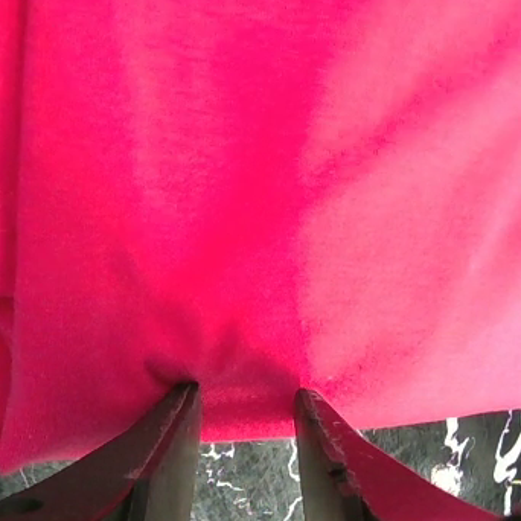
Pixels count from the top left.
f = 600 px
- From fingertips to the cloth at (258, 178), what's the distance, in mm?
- Looks like 55mm.
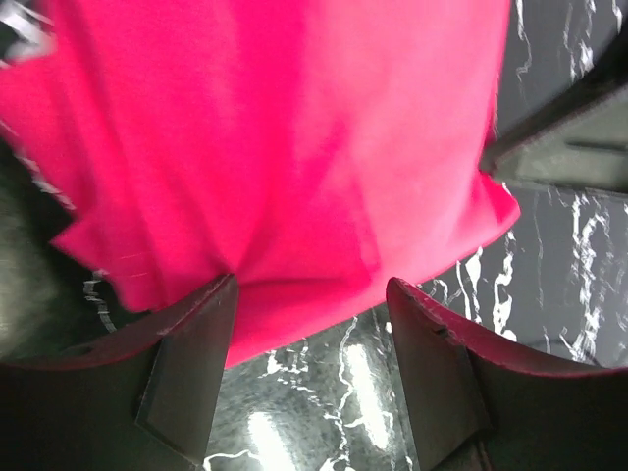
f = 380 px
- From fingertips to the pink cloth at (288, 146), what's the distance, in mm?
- Looks like 55mm.
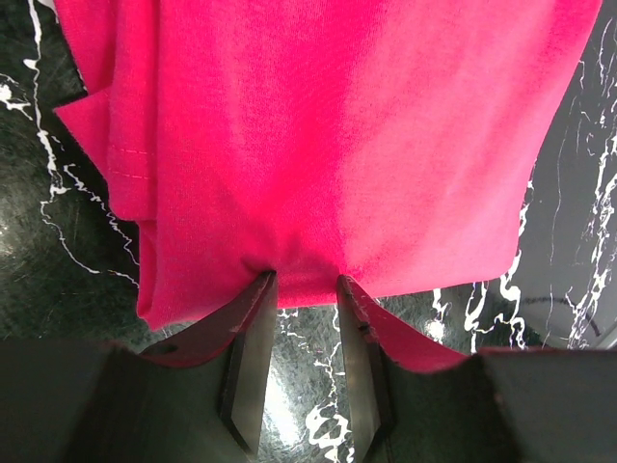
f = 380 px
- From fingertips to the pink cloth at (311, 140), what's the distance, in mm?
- Looks like 55mm.
